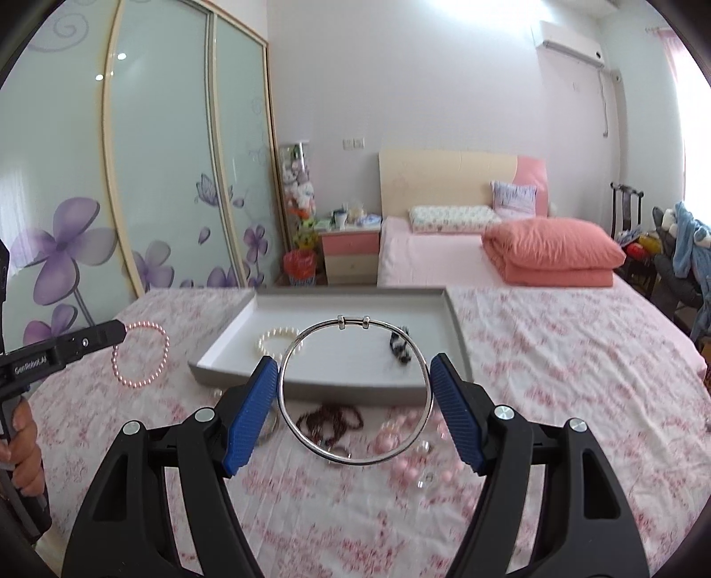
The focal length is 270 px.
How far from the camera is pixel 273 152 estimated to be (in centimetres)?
208.6

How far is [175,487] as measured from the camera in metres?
0.17

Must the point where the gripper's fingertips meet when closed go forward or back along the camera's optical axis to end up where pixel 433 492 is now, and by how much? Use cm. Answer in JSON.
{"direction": "forward", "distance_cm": 4.0}

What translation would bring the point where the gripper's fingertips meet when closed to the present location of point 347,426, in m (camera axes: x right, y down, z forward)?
(-0.008, 0.095, 0.112)

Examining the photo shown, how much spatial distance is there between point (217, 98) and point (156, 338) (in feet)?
5.11

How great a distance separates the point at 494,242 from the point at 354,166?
1.32 metres

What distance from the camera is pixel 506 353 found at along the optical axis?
307 millimetres

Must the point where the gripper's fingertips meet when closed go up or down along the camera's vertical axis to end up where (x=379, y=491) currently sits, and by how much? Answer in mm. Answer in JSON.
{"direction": "down", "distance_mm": 127}

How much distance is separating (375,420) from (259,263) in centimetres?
189.4

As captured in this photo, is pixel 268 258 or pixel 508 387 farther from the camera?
pixel 268 258

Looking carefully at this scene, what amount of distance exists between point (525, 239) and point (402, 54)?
185.0 centimetres

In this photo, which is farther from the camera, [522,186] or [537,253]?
[522,186]

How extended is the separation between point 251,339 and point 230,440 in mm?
344

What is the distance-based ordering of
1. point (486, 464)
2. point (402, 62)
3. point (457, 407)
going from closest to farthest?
point (486, 464) < point (457, 407) < point (402, 62)

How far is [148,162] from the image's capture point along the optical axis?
2.853 ft

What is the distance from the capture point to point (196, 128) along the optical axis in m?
1.15

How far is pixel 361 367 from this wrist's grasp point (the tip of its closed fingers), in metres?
0.20

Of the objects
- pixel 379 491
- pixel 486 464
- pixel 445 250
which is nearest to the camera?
pixel 486 464

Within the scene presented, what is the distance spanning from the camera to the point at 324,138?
204.0 cm

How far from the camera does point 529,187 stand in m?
1.84

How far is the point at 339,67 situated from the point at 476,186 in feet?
5.01

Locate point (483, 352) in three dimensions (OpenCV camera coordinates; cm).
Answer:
(16.4, 8.1, 31.6)

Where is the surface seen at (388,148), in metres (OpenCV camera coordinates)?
(0.272, -1.142, 2.017)

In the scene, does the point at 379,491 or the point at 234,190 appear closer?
the point at 379,491

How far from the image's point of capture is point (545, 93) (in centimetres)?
151.8

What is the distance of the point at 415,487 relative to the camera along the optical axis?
17.6cm

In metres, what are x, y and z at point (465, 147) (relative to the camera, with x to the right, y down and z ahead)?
(0.908, -1.160, 1.917)
